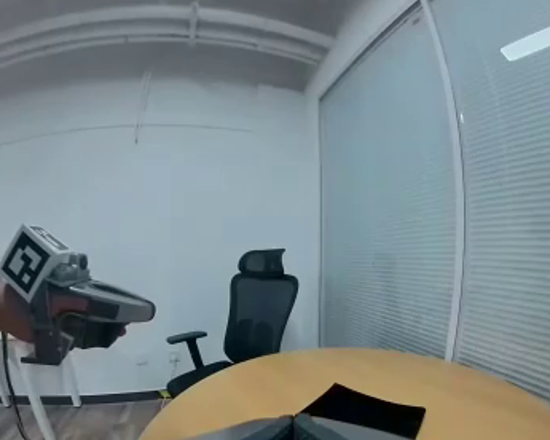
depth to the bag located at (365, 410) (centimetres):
39.9
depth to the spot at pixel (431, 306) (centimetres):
79.8
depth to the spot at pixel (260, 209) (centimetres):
187.6
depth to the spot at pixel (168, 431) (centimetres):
34.5
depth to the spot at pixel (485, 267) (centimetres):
62.5
